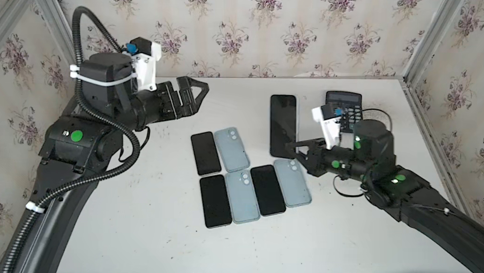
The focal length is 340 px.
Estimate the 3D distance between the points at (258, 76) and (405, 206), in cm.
79.5
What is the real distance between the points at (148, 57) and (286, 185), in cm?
55.6
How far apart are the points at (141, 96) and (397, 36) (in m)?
0.960
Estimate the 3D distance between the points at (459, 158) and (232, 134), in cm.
69.6
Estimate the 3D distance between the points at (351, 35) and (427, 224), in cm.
78.6
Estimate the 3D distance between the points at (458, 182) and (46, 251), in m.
1.099
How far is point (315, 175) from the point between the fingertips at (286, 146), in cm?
11.2
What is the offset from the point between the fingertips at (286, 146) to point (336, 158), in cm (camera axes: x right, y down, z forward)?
8.7, 1.5, -9.4
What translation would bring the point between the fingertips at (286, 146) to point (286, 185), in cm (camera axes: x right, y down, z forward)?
2.4, 12.7, 17.5
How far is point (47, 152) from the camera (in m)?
0.431
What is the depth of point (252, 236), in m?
0.874
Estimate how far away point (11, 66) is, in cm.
88.3
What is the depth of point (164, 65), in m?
1.233
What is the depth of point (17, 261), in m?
0.380
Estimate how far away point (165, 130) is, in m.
1.091
